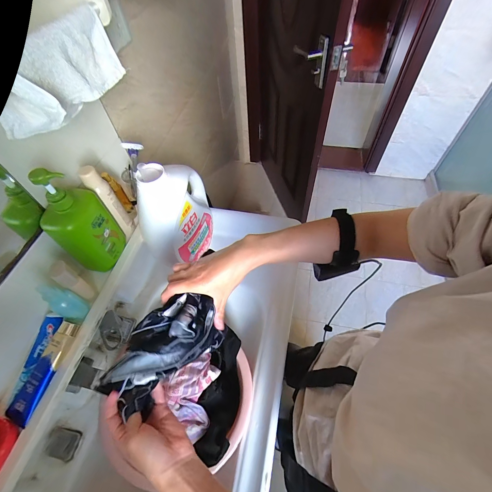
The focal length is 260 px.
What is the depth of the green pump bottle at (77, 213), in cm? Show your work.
Opposite edges: (28, 173), (119, 257)
Real span ≈ 23.4 cm
Apparent span = √((119 − 28)² + (257 − 173)²) = 124 px
Distance from the camera = focal length × real span ÷ apparent span = 260 × 23.4 ÷ 124 = 49.1 cm
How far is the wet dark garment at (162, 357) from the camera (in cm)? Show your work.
Opposite edges: (105, 394), (207, 295)
Real span ≈ 20.2 cm
Apparent span = √((207 − 105)² + (394 − 295)²) = 142 px
Distance from the camera = focal length × real span ÷ apparent span = 260 × 20.2 ÷ 142 = 37.0 cm
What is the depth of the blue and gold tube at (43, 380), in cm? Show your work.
Opposite edges: (70, 323), (13, 423)
Real span ≈ 19.4 cm
Apparent span = √((70 − 13)² + (423 − 323)²) = 115 px
Distance from the camera = focal length × real span ÷ apparent span = 260 × 19.4 ÷ 115 = 43.9 cm
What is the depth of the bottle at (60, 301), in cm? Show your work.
Opposite edges: (37, 288), (86, 315)
Real span ≈ 10.0 cm
Apparent span = √((86 − 37)² + (315 − 288)²) = 56 px
Distance from the camera = focal length × real span ÷ apparent span = 260 × 10.0 ÷ 56 = 46.4 cm
